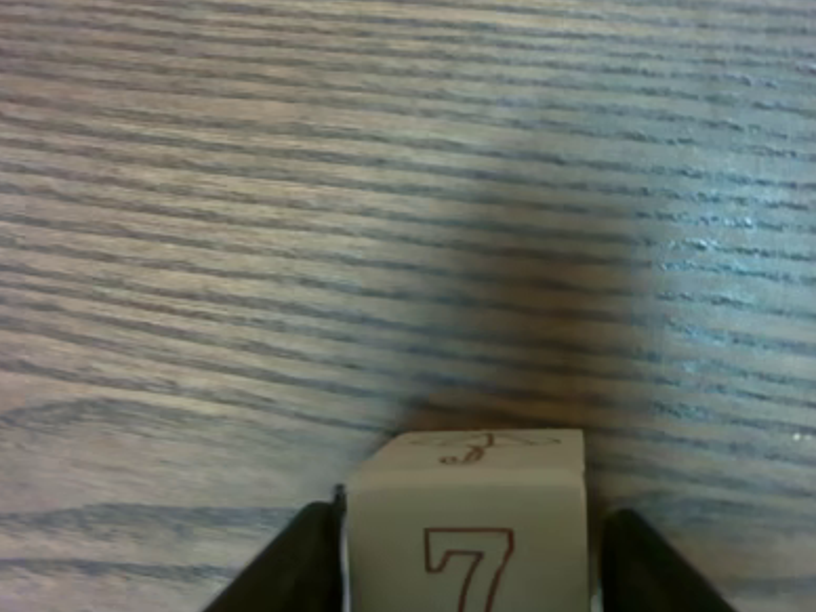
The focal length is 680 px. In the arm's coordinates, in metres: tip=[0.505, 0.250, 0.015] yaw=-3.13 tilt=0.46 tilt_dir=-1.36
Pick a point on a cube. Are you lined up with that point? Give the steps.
Cube: pixel (465, 499)
Where the gripper would land: (488, 548)
Offset right in the image: about -0.002 m
Offset up in the image: about 0.011 m
Image right, in the arm's axes = (cos(yaw), sin(yaw)) = (cos(-3.13), sin(-3.13)) = (-1.000, -0.012)
Image up, in the arm's axes = (-sin(yaw), cos(yaw)) = (0.012, -1.000)
Move = offset right * image right + offset up * image up = -0.002 * (-1.000, -0.012) + 0.011 * (0.012, -1.000) = (0.002, -0.011) m
Target = tip + move = (0.505, 0.250) + (0.002, -0.011) = (0.507, 0.239) m
Distance to move = sqrt(0.002^2 + (-0.011)^2) = 0.011 m
Lined up (within 0.02 m)? 0.011 < 0.02, so yes
